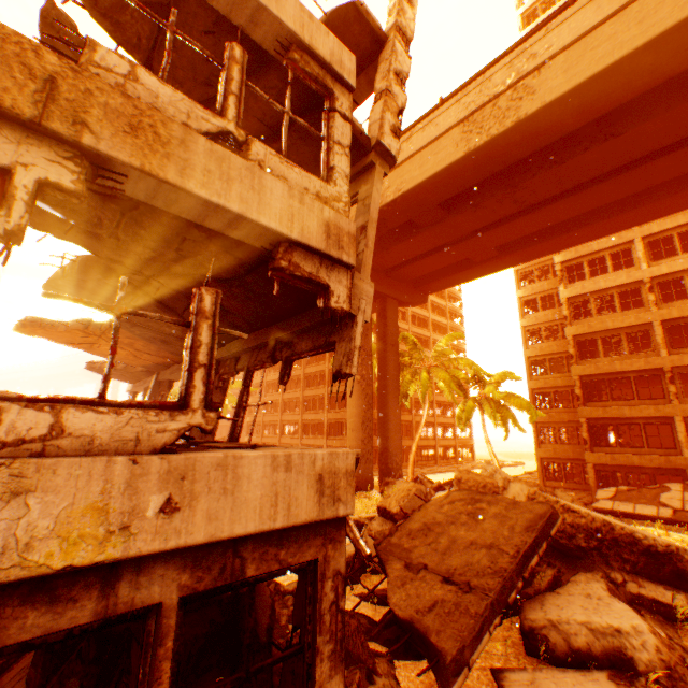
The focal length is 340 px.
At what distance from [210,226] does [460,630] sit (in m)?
5.90

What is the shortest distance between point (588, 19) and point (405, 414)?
37312 millimetres

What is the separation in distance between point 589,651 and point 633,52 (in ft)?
50.9

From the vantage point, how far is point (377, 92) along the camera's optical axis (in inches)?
265

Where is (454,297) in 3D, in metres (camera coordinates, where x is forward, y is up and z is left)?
(57.31, 7.79, -18.36)

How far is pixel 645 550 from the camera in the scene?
21.5 feet

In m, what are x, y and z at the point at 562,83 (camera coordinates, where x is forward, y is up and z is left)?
(11.95, 9.05, -7.60)

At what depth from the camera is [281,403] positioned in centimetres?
4838

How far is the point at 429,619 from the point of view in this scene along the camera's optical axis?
15.5 ft

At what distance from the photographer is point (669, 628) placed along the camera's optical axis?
566 cm

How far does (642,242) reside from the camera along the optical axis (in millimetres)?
23609

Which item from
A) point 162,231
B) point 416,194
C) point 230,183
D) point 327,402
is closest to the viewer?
point 230,183

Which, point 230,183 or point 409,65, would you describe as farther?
point 409,65

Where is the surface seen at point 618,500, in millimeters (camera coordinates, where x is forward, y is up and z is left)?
(19469, -8852, -15545)

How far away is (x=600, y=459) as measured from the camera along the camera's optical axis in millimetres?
23016

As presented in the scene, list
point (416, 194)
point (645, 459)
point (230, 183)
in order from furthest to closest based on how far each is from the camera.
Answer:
1. point (645, 459)
2. point (416, 194)
3. point (230, 183)

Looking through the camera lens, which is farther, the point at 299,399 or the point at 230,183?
the point at 299,399

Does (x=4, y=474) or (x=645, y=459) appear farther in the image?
(x=645, y=459)

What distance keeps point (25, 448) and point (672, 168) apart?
22.6 metres

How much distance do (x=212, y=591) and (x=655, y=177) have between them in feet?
72.9

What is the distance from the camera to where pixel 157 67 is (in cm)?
521

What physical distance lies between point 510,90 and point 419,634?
17003 mm

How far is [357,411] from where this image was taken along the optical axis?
21.8 metres
